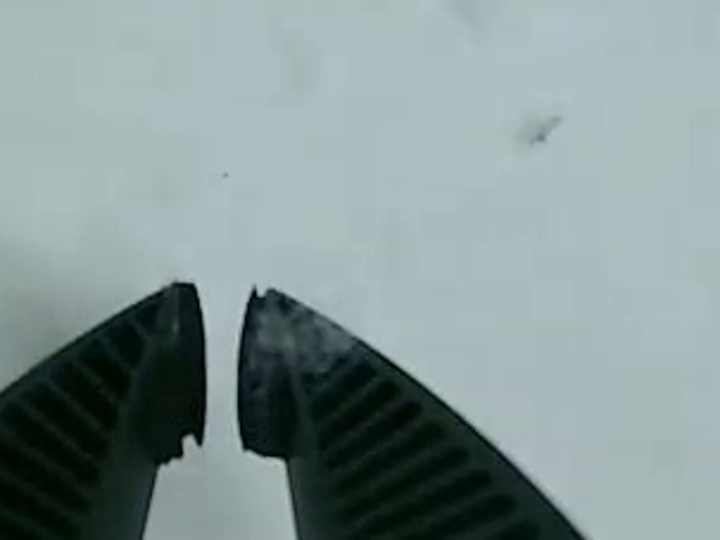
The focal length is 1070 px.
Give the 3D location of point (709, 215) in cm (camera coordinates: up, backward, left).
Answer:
(1.0, -19.3, -6.1)

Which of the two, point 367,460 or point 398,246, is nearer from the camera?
point 367,460

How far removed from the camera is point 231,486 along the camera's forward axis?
16.1 centimetres

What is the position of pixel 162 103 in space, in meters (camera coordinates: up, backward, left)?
(0.024, -0.153, 0.029)

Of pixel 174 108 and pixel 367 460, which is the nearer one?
pixel 367 460

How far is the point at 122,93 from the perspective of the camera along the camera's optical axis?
0.151 metres

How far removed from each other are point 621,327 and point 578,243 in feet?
0.056

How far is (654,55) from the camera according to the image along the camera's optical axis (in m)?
0.187

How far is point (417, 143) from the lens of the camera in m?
0.169

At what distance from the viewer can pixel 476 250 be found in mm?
175

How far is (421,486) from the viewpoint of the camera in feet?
0.329

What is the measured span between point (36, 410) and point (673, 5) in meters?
0.133

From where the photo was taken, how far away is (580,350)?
18.4cm

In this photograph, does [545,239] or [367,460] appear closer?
[367,460]

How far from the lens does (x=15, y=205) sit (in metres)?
0.146

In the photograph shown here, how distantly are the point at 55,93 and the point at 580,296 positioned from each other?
0.093 meters

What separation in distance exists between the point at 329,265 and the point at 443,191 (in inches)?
0.88

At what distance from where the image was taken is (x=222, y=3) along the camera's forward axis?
156 millimetres

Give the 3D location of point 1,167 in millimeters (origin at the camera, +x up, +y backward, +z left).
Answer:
(14, -145, 50)

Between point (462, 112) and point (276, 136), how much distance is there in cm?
3.2

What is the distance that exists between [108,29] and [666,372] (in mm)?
111
